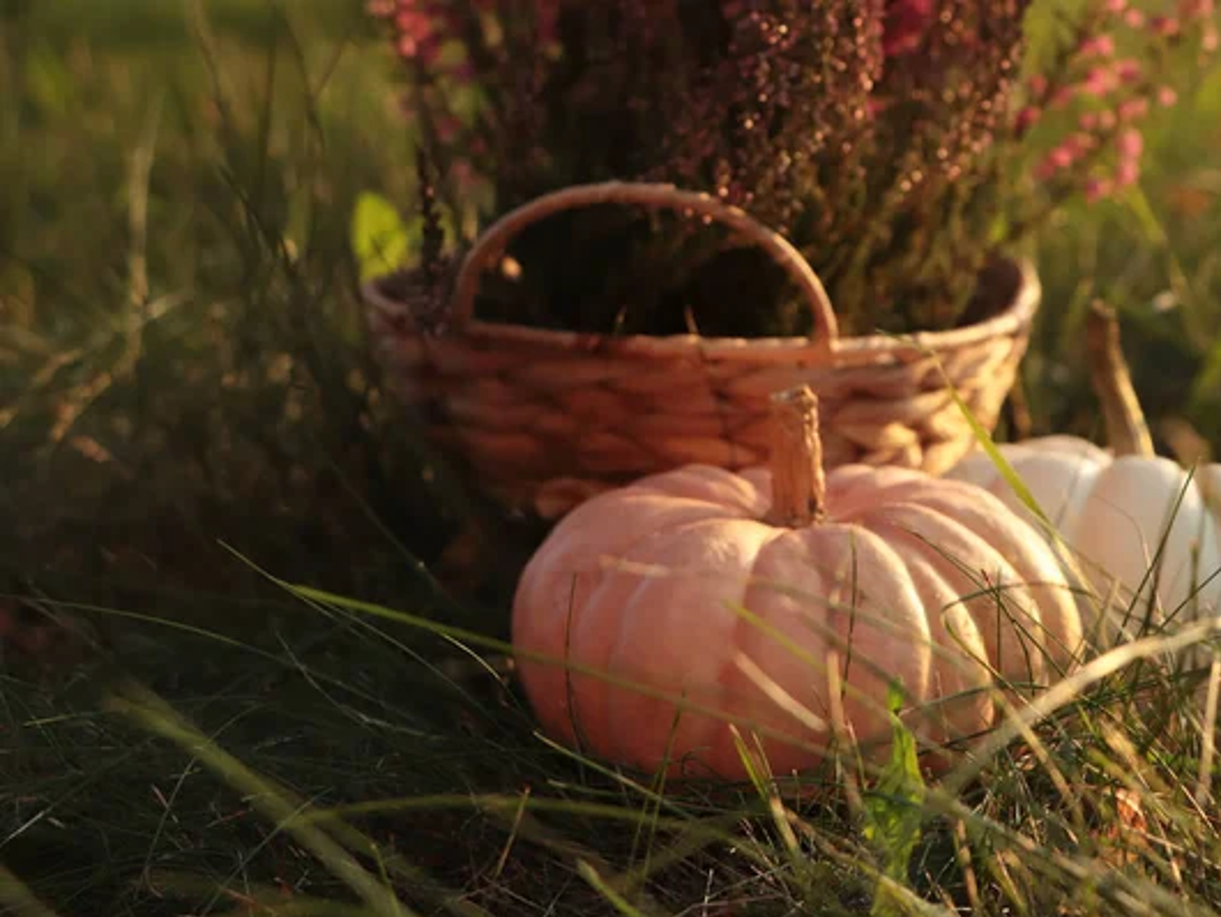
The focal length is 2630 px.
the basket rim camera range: 36.9 in.
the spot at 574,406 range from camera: 38.0 in.
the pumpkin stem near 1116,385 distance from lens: 39.1 in.
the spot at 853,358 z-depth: 37.4 in.
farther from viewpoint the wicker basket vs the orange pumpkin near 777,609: The wicker basket.
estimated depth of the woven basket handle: 35.9 in.
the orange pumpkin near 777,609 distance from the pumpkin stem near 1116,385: 9.1 in.
